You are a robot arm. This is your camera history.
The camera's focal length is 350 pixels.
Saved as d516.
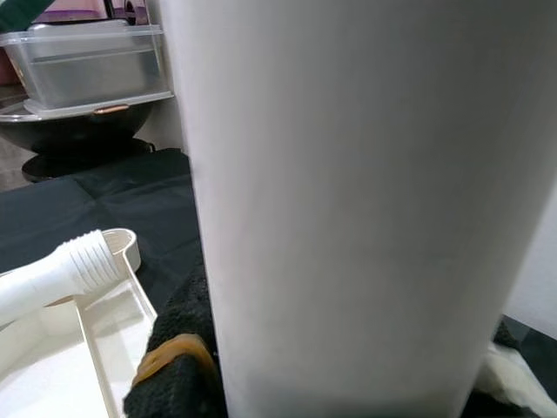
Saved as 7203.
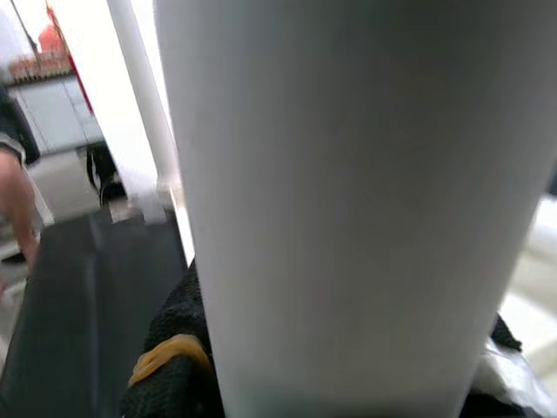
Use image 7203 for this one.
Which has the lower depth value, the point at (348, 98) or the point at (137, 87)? point at (348, 98)
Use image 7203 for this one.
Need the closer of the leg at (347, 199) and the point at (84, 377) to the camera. leg at (347, 199)
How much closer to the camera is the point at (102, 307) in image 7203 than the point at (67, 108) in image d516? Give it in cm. 25.8
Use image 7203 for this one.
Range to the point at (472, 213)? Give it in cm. 4.4
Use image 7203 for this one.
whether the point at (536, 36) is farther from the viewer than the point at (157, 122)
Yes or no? No
